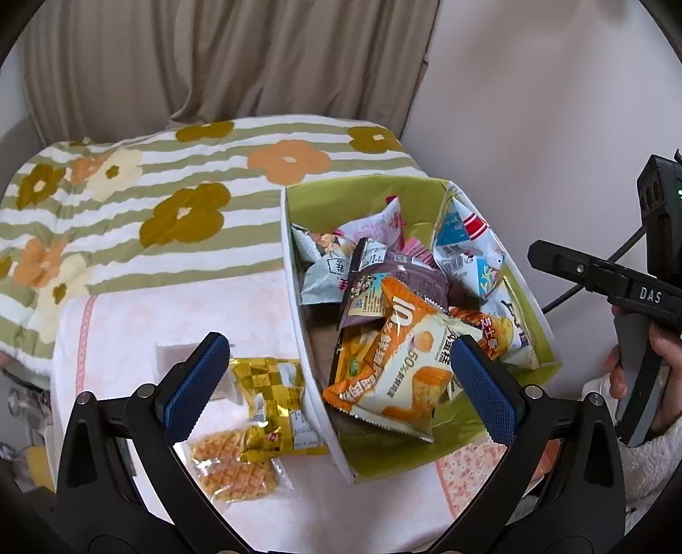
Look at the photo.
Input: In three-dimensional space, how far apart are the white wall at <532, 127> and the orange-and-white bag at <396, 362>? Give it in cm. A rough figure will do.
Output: The distance separating the white wall at <532, 127> and the orange-and-white bag at <396, 362> is roughly 85 cm.
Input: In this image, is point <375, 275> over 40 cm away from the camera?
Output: No.
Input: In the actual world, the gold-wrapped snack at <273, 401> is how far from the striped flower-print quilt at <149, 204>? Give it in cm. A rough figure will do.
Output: The distance from the gold-wrapped snack at <273, 401> to the striped flower-print quilt at <149, 204> is 74 cm.
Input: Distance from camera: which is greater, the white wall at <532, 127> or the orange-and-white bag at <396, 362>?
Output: In this photo, of the white wall at <532, 127> and the orange-and-white bag at <396, 362>, the more distant one is the white wall.
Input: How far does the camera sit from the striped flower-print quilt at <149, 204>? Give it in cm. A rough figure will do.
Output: The striped flower-print quilt at <149, 204> has a depth from the camera of 64 cm.
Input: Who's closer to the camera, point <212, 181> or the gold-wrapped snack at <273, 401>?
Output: From the camera's viewpoint, the closer of point <212, 181> and the gold-wrapped snack at <273, 401> is the gold-wrapped snack at <273, 401>.
